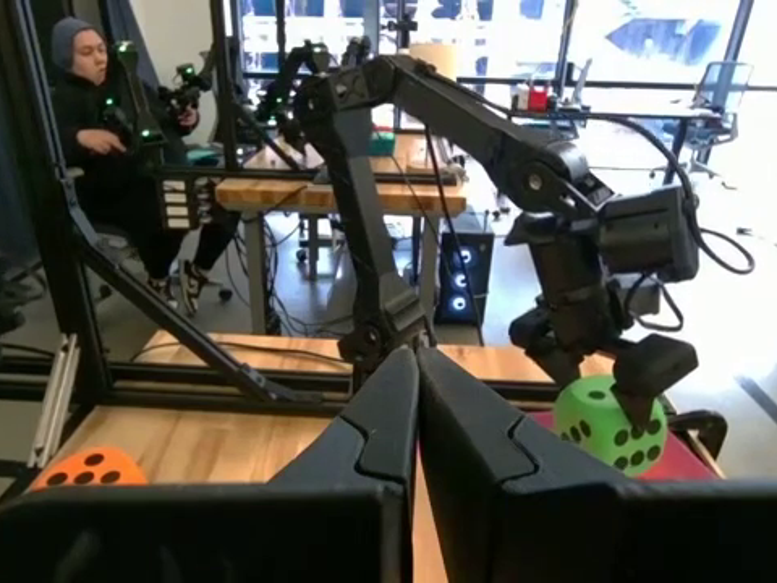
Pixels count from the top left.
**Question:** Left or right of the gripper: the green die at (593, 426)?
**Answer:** right

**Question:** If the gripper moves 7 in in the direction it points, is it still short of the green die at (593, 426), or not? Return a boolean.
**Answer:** True

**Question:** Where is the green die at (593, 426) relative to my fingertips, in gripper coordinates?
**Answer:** 7.2 in to the right / 8.8 in down / 11.7 in forward

